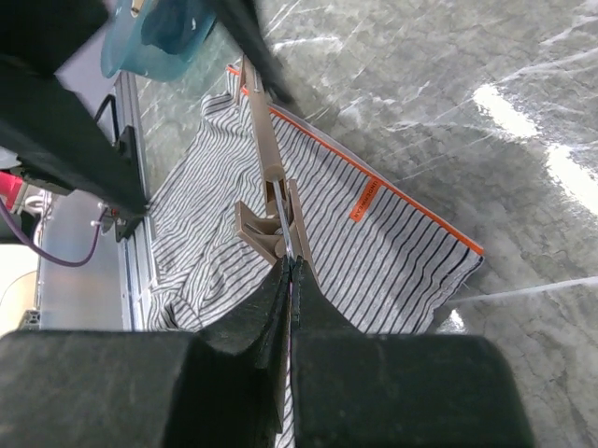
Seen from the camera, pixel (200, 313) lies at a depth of 33.8 centimetres.
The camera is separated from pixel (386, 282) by 21.4 centimetres.
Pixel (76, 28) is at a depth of 15.1 centimetres.
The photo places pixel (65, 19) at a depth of 14.6 centimetres.
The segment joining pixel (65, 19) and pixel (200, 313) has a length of 25.4 centimetres.
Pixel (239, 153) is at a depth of 35.4 centimetres.
